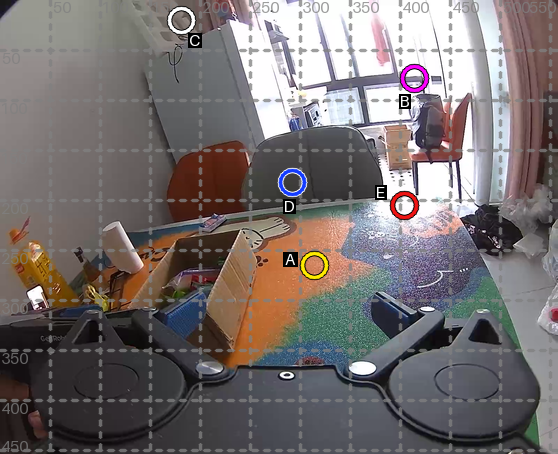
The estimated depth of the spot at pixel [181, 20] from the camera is 110.7 cm.
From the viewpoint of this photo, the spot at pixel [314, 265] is 49.6 cm away.
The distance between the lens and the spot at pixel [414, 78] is 248.7 cm.
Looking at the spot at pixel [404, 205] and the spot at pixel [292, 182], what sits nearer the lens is the spot at pixel [404, 205].
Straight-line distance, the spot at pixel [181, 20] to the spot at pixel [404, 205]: 162.1 cm.
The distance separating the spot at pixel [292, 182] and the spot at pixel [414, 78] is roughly 277.5 cm.
